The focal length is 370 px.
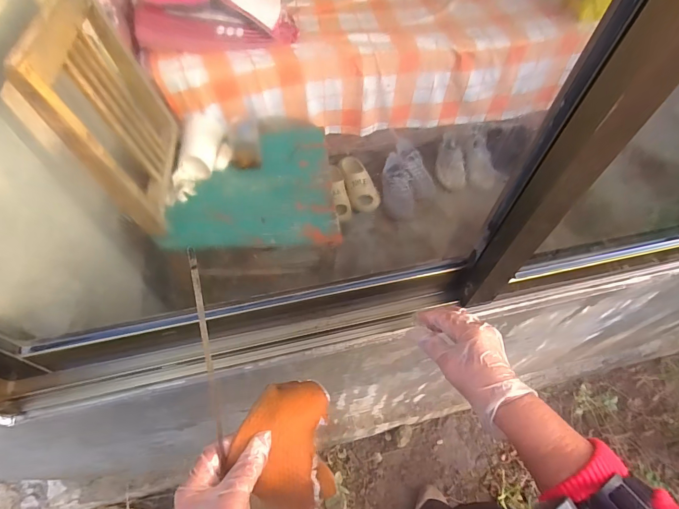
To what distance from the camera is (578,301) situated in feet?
2.03

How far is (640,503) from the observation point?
0.29m

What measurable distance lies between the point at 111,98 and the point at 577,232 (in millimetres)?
1461

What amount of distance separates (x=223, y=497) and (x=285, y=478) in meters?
0.07

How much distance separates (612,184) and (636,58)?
128.5cm

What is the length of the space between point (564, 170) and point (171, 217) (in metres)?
0.79

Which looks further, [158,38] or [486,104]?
[486,104]

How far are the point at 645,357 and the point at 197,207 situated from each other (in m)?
1.43

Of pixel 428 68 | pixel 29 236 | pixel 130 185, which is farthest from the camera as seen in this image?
pixel 428 68

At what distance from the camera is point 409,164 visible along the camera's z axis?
4.676 feet

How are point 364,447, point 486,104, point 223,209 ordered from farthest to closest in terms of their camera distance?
1. point 486,104
2. point 364,447
3. point 223,209

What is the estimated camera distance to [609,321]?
30.98 inches

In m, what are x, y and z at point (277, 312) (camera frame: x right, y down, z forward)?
(-0.091, 0.086, 0.551)

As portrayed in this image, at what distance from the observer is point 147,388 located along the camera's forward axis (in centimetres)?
51.3

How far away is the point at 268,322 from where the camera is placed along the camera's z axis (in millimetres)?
545

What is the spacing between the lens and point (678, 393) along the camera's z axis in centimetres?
121.1

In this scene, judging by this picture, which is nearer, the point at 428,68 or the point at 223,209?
the point at 223,209

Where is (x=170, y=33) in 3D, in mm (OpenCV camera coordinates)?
(-523, -683, 1152)

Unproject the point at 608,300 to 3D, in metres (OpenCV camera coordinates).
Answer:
(0.469, 0.080, 0.651)

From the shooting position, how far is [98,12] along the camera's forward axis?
0.71 m

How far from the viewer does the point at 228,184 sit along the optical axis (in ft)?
3.00

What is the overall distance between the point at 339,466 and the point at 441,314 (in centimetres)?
88.5
